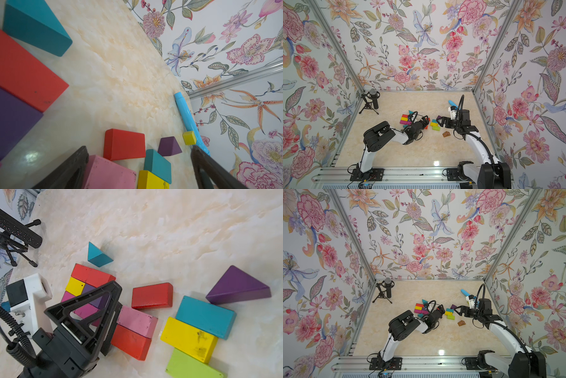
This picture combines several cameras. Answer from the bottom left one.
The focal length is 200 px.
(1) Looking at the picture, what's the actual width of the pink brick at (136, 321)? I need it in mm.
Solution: 28 mm
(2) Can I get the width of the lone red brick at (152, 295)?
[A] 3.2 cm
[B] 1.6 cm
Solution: A
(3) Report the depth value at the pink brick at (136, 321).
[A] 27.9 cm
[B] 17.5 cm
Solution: A
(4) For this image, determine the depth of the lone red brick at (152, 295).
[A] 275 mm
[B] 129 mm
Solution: A
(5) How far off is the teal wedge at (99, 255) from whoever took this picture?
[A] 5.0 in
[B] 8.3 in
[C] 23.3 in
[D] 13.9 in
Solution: D
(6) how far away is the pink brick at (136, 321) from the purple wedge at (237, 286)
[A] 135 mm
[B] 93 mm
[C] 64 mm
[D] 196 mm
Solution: A
